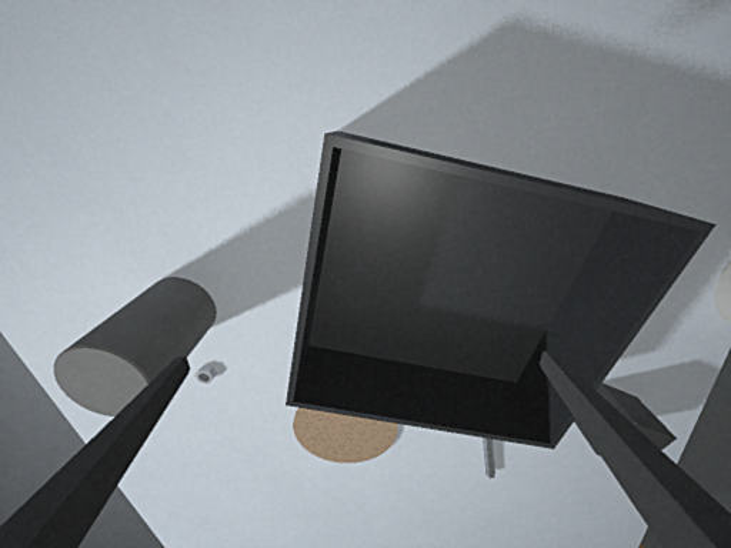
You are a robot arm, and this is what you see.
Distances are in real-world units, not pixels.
Straight-line distance, pixel (x=273, y=364) to pixel (x=410, y=77): twenty-two centimetres.
In the real scene, the nut at (x=203, y=373) and the bin at (x=470, y=290) are separated by twenty-one centimetres, point to point.
The coaster at (x=343, y=435) sits twenty-eight centimetres from the camera.
In the depth comparison of pixel (x=410, y=77) and the bin at (x=470, y=290), the closer one is pixel (x=410, y=77).
Weighing the nut at (x=203, y=373) against pixel (x=140, y=306) for camera distance, the nearer is pixel (x=140, y=306).
Measured from the camera, pixel (x=273, y=364) is twenty-five centimetres away.
